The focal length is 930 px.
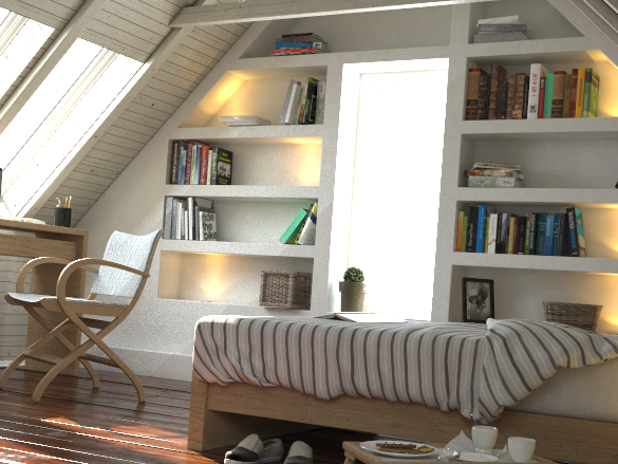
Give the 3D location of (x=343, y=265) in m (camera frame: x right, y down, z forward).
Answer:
(0.19, 0.19, 5.09)

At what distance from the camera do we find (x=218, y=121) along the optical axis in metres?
5.64

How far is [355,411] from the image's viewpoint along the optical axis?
9.17ft

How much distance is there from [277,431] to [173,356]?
1964 mm

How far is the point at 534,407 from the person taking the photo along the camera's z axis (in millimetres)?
2524

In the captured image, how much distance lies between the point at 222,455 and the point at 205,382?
0.25 metres

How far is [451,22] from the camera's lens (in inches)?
186

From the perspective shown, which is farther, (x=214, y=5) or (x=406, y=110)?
(x=406, y=110)

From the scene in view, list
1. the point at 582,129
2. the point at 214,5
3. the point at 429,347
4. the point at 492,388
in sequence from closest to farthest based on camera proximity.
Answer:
the point at 492,388, the point at 429,347, the point at 582,129, the point at 214,5

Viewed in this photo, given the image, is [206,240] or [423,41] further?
[206,240]

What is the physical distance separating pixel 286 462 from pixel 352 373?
324 millimetres

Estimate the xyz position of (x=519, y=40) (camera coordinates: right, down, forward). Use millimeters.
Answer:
(1021, -924, 4542)

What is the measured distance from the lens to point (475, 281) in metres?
4.51

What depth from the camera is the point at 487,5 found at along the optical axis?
4.86 meters

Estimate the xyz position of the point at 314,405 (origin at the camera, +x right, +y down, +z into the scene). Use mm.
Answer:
(16, 540, 2867)

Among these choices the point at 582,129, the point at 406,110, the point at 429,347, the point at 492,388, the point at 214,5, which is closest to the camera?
the point at 492,388

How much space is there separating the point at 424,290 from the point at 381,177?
0.69 m

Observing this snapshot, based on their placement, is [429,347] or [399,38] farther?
[399,38]

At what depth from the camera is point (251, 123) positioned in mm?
5253

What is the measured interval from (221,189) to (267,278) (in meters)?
0.61

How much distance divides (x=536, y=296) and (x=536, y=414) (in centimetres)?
213

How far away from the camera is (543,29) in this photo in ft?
15.4

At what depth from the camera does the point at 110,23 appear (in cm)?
469
